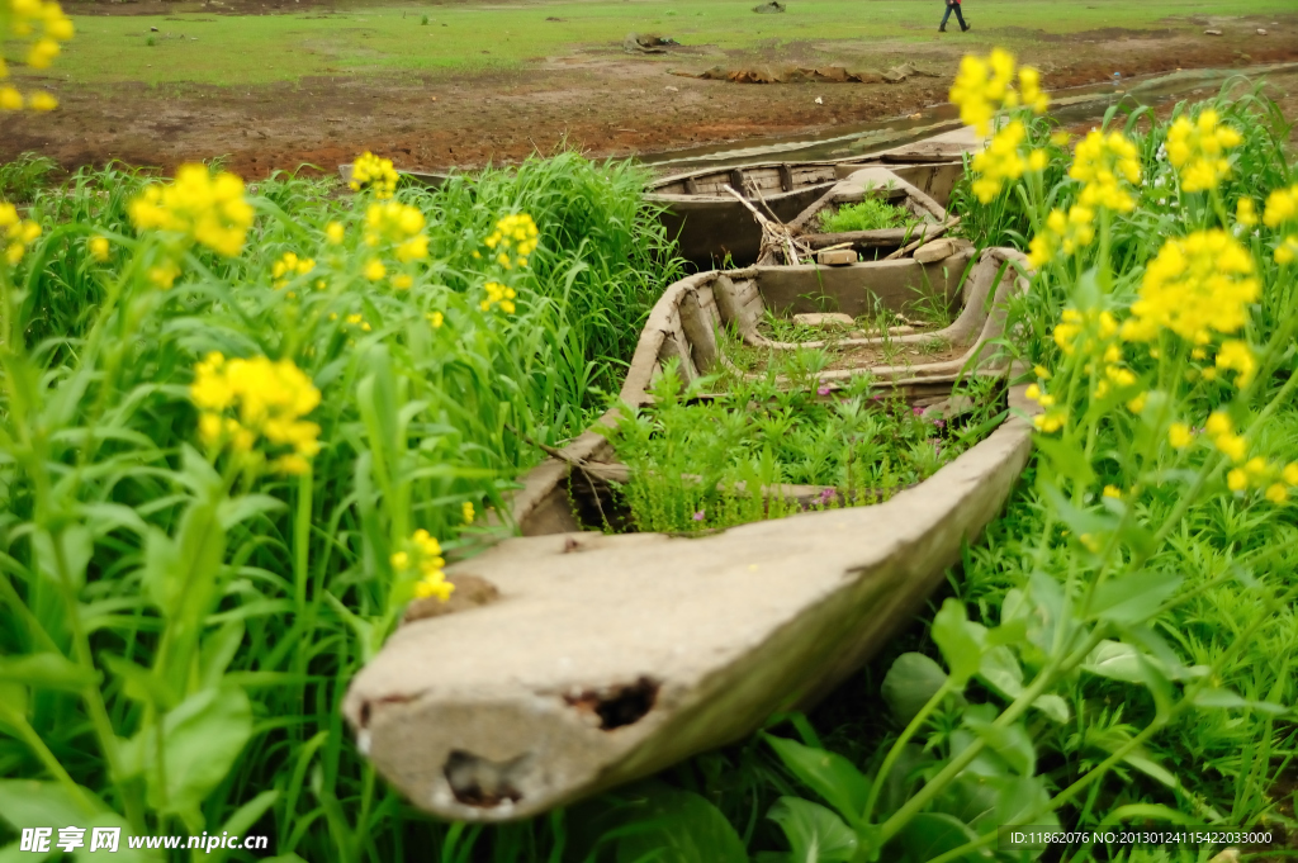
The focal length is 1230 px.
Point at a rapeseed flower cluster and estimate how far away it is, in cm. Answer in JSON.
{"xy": [1194, 289], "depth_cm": 62.1}
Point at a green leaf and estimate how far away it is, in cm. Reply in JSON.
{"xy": [197, 748], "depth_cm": 61.2}
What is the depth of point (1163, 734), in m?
0.89
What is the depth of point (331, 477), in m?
0.82
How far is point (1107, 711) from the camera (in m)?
0.89
